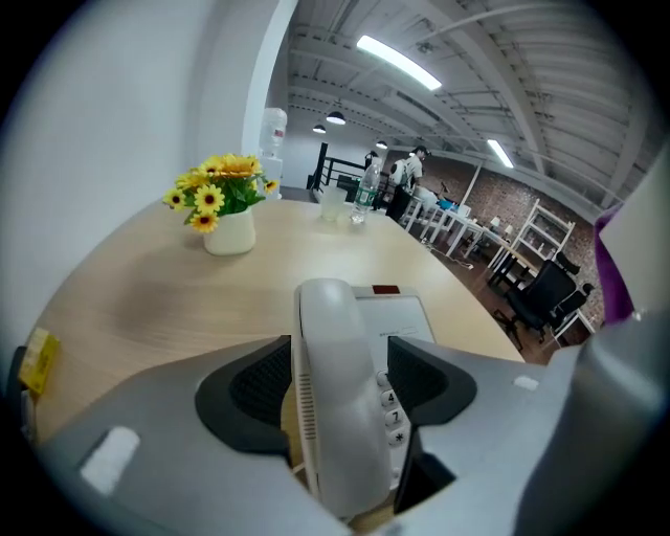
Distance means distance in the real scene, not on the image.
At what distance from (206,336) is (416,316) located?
254mm

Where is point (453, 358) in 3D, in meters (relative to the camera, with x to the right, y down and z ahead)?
(0.048, 0.039, 0.050)

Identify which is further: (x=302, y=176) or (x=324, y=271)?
(x=302, y=176)

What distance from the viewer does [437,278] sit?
392 millimetres

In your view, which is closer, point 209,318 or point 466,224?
point 209,318

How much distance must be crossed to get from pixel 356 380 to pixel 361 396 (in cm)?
1.4

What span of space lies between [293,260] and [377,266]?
0.622 feet

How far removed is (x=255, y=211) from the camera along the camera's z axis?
0.443 m

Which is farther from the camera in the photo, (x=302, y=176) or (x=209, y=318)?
(x=302, y=176)

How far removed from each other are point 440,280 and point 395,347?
404mm

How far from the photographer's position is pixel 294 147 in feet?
14.429

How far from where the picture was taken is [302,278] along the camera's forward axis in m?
0.269

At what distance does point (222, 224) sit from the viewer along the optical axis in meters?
0.229

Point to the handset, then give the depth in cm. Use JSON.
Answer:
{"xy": [338, 388], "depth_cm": 10.1}

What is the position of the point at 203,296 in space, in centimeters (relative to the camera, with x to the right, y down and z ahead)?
(-19.1, 4.7, 18.6)

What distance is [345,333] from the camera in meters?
0.130

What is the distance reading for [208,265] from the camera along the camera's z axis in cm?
23.3

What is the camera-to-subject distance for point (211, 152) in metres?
0.592
